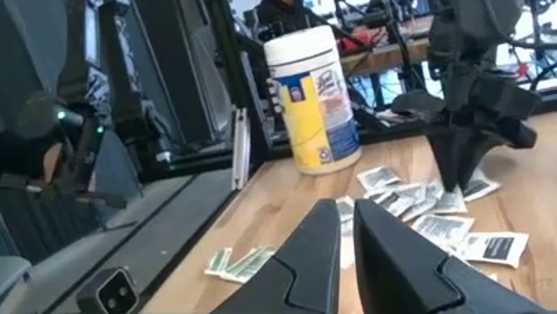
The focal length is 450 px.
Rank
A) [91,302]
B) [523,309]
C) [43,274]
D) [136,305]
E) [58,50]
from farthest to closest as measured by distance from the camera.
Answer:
1. [58,50]
2. [43,274]
3. [136,305]
4. [91,302]
5. [523,309]

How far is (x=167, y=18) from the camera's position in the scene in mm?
3619

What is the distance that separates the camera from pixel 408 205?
0.522 metres

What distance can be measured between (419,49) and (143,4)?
8.738ft

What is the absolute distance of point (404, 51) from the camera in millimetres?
1755

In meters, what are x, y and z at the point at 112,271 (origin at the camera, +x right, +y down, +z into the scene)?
(-0.168, 0.116, 0.474)

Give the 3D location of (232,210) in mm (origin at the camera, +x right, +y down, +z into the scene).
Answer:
(-65, 78, 669)

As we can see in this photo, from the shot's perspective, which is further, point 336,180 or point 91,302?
point 336,180

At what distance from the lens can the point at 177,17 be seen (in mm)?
3589

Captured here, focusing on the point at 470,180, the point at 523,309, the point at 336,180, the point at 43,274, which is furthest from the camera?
the point at 43,274

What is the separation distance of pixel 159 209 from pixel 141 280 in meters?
2.916

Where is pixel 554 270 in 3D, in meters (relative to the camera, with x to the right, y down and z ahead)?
(0.224, 0.092, 0.349)

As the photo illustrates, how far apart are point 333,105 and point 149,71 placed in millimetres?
3285

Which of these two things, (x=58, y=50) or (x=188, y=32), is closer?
(x=58, y=50)

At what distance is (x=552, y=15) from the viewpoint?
3475mm

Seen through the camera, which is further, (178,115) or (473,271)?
(178,115)

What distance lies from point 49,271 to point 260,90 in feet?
8.481

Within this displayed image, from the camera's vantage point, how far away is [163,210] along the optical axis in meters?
3.305

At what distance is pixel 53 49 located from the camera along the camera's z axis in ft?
10.759

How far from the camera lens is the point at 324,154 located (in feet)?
2.233

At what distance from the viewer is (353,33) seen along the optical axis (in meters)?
1.832

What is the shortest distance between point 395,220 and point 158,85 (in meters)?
3.818

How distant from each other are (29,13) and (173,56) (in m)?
1.012
